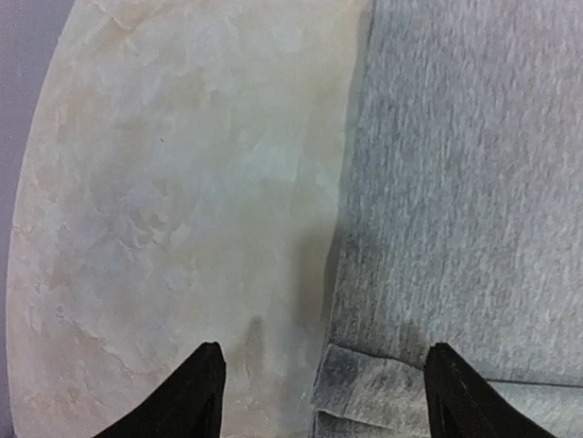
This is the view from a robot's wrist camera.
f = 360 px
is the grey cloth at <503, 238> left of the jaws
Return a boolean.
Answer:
False
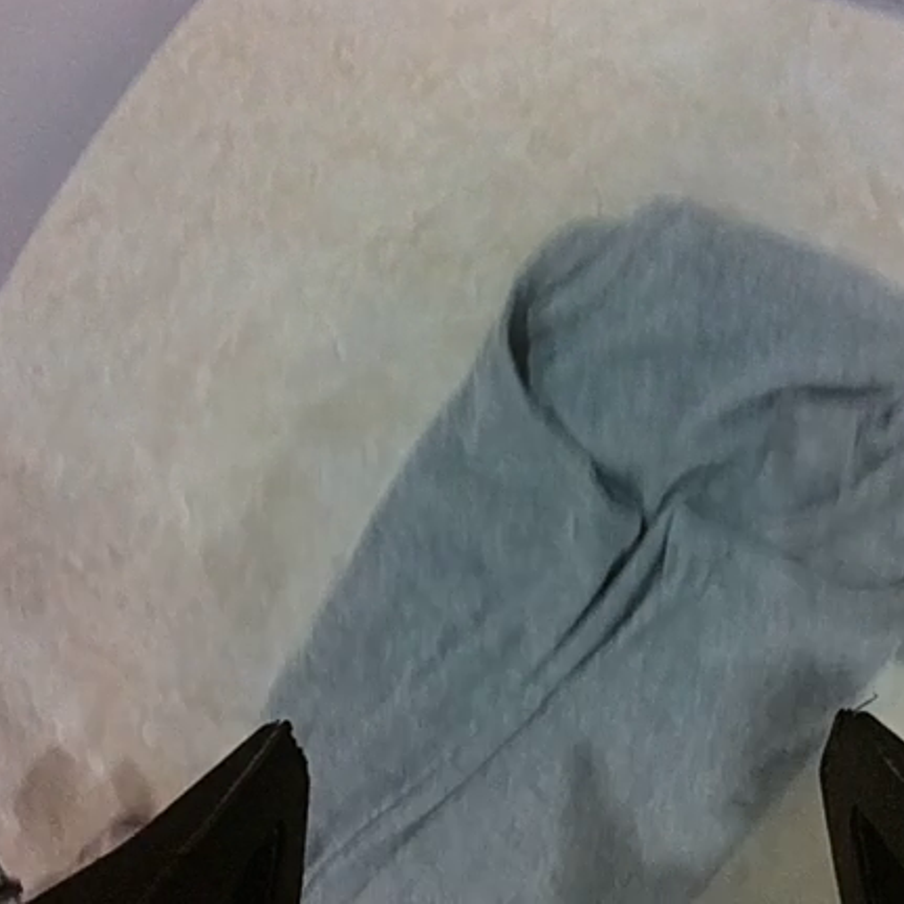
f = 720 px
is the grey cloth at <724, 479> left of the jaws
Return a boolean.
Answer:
False
